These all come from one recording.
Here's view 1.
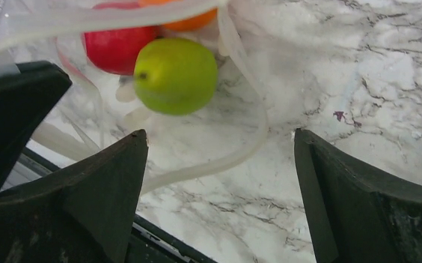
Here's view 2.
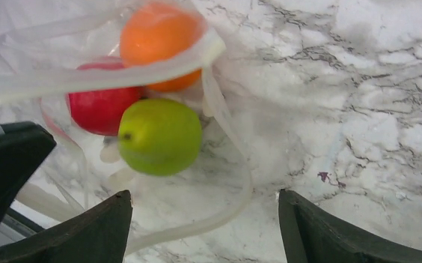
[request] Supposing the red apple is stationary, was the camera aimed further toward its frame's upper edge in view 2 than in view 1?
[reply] yes
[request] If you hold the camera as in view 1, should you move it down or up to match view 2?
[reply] up
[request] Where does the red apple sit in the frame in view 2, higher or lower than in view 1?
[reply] lower
